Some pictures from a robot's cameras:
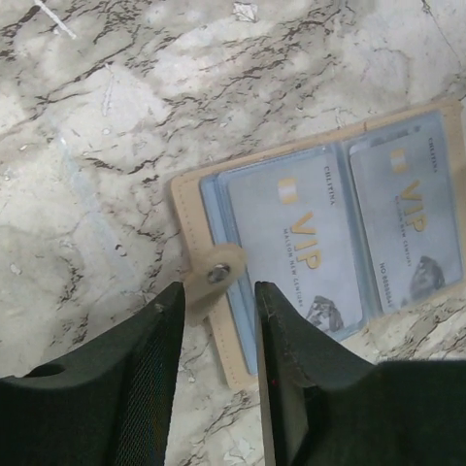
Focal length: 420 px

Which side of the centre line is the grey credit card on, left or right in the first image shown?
right
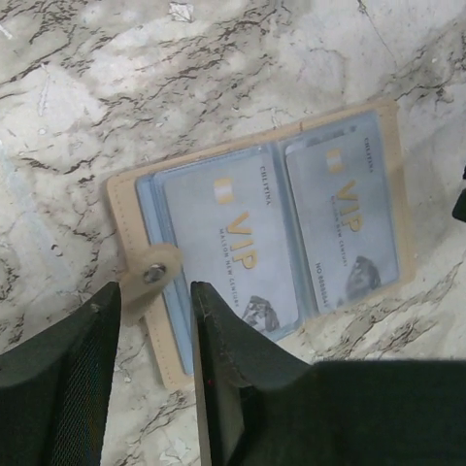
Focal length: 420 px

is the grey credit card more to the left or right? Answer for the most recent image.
right
